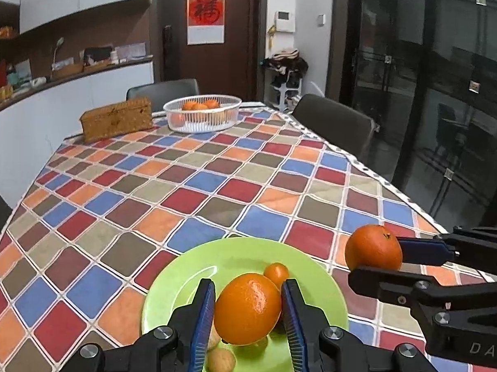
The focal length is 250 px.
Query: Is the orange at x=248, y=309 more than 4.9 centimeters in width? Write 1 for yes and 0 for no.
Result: 0
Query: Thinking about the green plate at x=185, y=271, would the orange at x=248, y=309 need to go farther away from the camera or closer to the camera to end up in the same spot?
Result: Farther.
